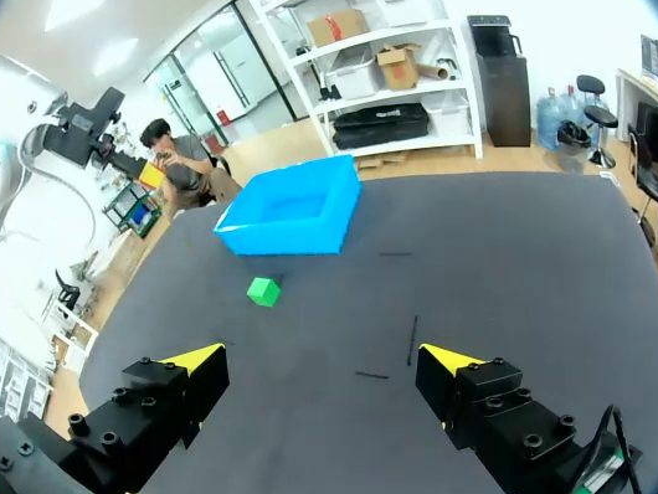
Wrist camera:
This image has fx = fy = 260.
The actual distance between the spot at pixel <217, 82> and the spot at pixel <438, 426> is close to 449 centimeters.
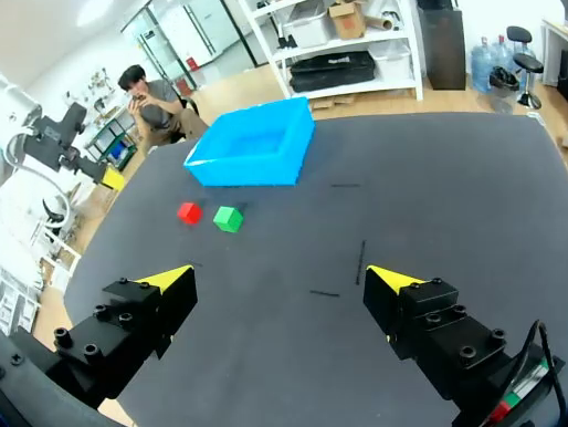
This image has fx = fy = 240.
The actual distance between the spot at pixel <244, 193> and the spot at pixel <345, 126> is close to 23 centimeters.
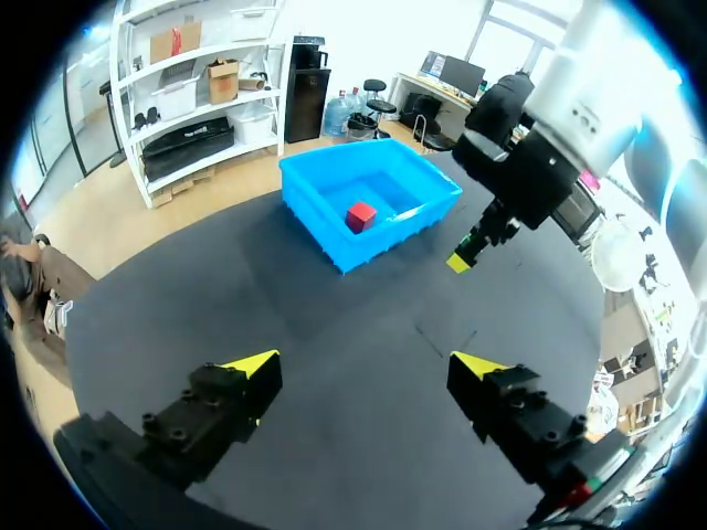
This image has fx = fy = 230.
The actual distance between the spot at pixel <272, 359> and the spot at pixel <328, 96> is close to 225 centimeters.
